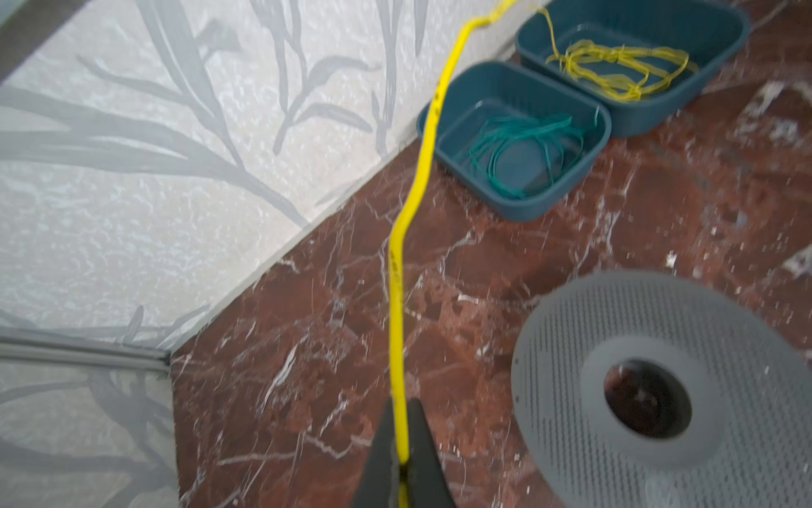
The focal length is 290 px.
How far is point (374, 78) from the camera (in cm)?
46.6
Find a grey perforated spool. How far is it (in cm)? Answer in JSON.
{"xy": [737, 461], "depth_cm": 19.4}
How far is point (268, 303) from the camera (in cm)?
50.8
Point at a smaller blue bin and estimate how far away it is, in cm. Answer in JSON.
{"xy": [497, 89], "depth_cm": 45.9}
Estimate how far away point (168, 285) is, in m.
0.502
